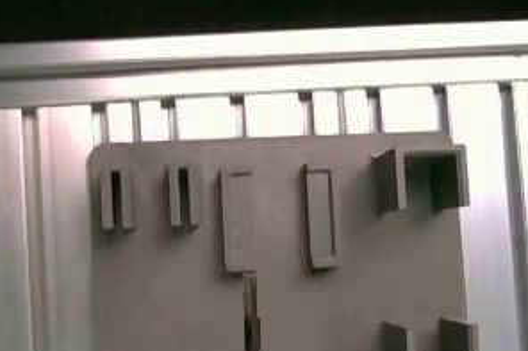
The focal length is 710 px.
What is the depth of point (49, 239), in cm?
39.7
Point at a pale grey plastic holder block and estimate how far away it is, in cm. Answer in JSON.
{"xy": [343, 221], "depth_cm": 40.0}
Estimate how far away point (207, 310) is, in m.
0.394
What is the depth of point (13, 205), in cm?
39.8
